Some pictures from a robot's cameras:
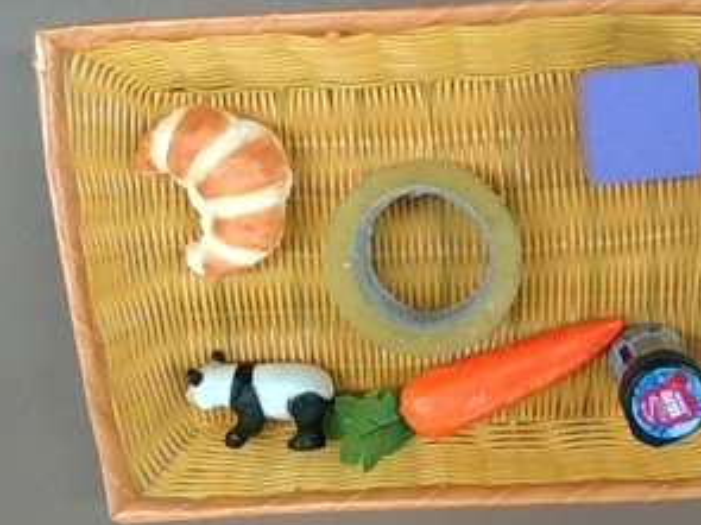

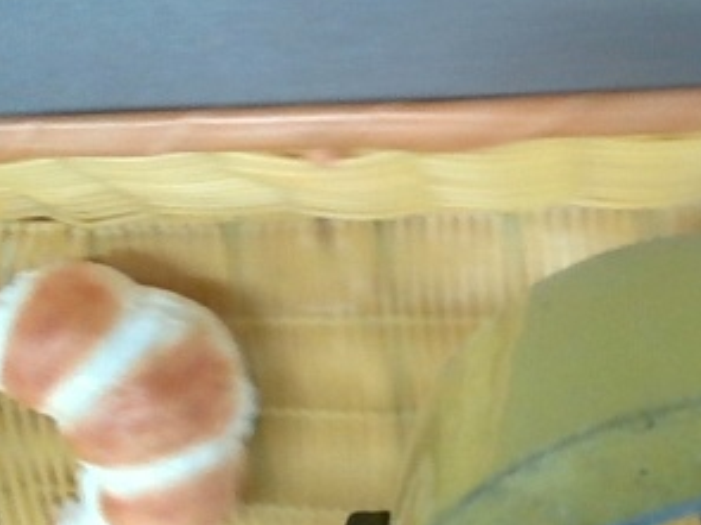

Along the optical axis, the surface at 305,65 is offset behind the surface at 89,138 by 47 millimetres.
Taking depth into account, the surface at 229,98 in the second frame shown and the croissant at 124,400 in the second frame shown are 96 millimetres apart.
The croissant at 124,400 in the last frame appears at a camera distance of 269 millimetres.
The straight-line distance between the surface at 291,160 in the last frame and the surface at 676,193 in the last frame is 112 millimetres.
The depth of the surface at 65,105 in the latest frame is 305 millimetres.
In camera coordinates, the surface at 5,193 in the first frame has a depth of 610 millimetres.
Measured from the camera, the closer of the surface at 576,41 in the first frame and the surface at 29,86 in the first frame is the surface at 576,41 in the first frame.
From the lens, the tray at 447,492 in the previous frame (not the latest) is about 527 millimetres away.
